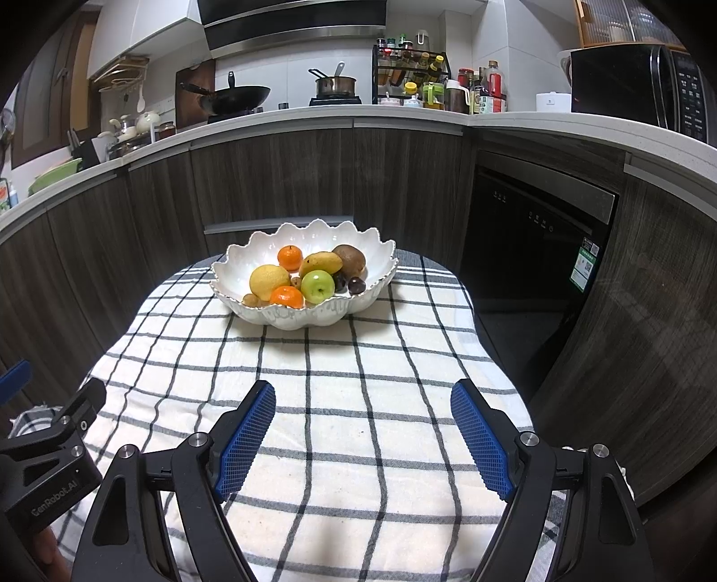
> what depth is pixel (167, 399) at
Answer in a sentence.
Pixel (167, 399) appears at a camera distance of 0.246 m.
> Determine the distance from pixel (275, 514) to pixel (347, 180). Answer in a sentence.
Pixel (275, 514) and pixel (347, 180) sit about 0.874 m from each other.
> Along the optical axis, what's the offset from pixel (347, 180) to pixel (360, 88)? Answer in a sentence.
Taking pixel (347, 180) as the reference, pixel (360, 88) is farther away by 0.206 m.
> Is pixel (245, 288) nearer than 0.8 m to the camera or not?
Yes.
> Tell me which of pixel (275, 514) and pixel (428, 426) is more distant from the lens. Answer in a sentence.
In this photo, of pixel (275, 514) and pixel (428, 426), the more distant one is pixel (428, 426).
